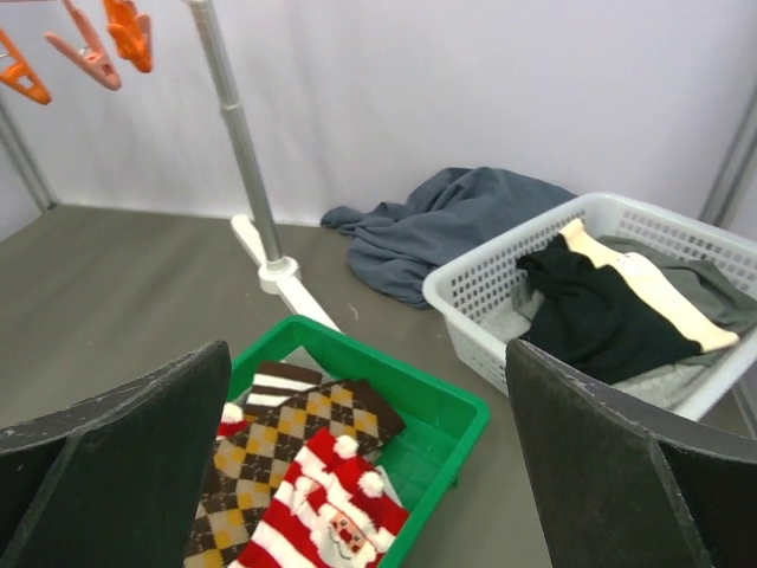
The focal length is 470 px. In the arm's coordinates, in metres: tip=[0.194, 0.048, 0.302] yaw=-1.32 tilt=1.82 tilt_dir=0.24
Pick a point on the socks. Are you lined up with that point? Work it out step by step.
Socks: at (319, 497)
Spot straight below the gripper: below the picture
Error right in the picture ≈ -0.052 m
Error up in the picture ≈ 0.093 m
Picture right, in the arm's axes = (cos(yaw), sin(yaw)) = (cos(-1.32), sin(-1.32)) = (0.248, -0.969)
Picture up, in the arm's axes = (-sin(yaw), cos(yaw)) = (0.969, 0.248)
Move = error right · picture right + error up · picture up = -0.052 · (0.248, -0.969) + 0.093 · (0.969, 0.248) = (0.077, 0.073) m
Goal = tip + move = (0.194, 0.048) + (0.077, 0.073) = (0.271, 0.121) m
Length of the move = √(0.077² + 0.073²) = 0.106 m
Lined up (within 0.02 m)? 0.106 ≥ 0.02, so no
